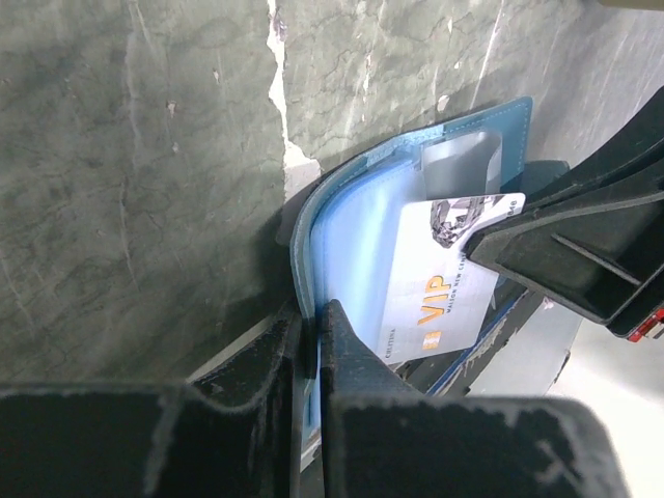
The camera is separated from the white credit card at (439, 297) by 19.2 cm.
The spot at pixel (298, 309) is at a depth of 13.0 cm.
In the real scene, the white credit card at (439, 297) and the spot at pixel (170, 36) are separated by 14.3 cm, point to point.
